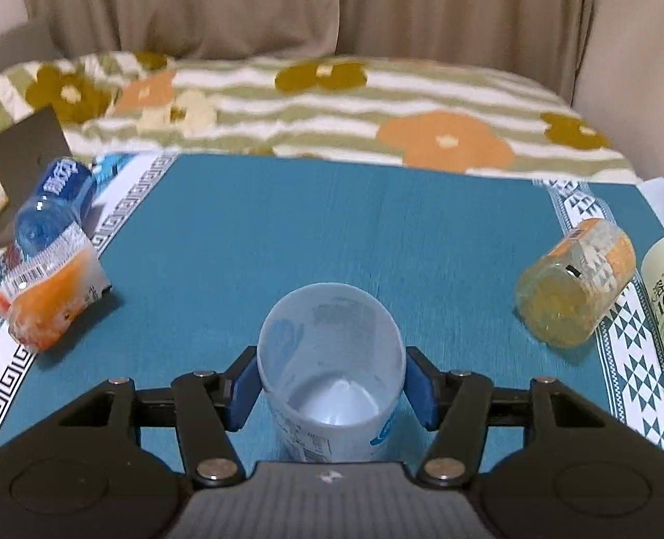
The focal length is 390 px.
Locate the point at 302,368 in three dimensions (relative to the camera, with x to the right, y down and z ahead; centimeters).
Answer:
(-1.3, 4.3, 16.3)

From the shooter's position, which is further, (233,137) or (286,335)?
(233,137)

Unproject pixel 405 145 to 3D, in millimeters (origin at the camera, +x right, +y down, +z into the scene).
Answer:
(149, -251, 745)

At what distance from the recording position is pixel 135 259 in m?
0.282

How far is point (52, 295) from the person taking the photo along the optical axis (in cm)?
20.2

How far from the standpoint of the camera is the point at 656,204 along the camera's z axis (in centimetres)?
31.3

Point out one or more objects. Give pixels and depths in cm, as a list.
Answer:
- floral blanket [324,96]: 90.3 cm
- yellow jar [575,283]: 18.4 cm
- teal mat [324,227]: 30.1 cm
- white translucent plastic cup [328,361]: 16.3 cm

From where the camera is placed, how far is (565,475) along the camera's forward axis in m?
0.048

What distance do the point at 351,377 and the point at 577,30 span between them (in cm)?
142.9

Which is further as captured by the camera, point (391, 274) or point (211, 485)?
point (391, 274)

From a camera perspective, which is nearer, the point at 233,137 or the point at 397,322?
the point at 397,322

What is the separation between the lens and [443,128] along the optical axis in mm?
785

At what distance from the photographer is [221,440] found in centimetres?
6.7

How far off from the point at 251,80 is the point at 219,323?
96.4cm

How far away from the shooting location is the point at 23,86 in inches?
32.01

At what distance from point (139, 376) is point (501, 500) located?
221 millimetres

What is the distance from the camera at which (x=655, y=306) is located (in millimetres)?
209

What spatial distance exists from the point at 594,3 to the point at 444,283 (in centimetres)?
131.8
